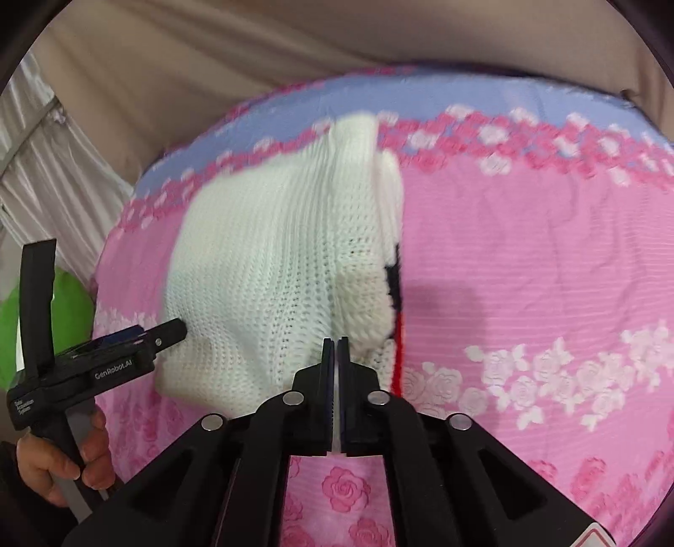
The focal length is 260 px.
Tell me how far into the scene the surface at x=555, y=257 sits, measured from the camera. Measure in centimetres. 16.2 centimetres
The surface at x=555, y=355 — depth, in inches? 5.4 inches
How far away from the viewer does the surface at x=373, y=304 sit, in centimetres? 13.2 centimetres
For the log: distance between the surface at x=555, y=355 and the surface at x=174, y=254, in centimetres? 33.6 centimetres
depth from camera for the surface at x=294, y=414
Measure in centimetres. 7.2 centimetres
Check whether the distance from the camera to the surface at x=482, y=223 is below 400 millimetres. yes
